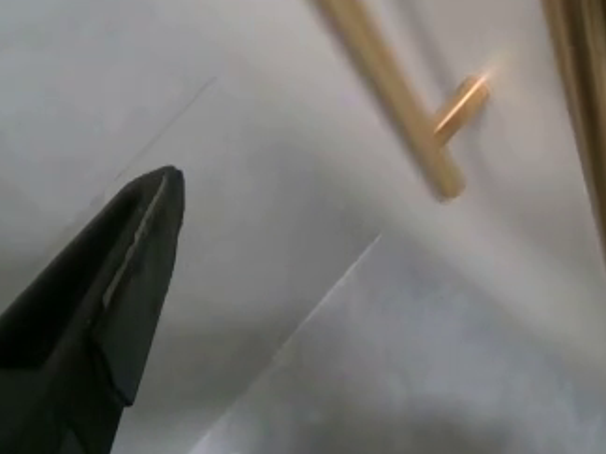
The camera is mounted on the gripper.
Q: Now find how far point (165,131) is from point (490,382). (in cm) Number only.
A: 47
Q: Now find how far point (8,129) is from point (406,279). (in cm) Number only.
A: 51
Q: Now find how far point (446,428) is from point (283,311). (in cm) Number only.
A: 27
Q: Is point (406,279) nearer the camera than point (490,382), or is it the reverse?
A: point (490,382)
Q: distance camera point (446,428)
(in cm) Number only.
A: 73
Q: Where along the depth axis is point (165,131), counting from the camera? (in cm) Number only.
A: 63
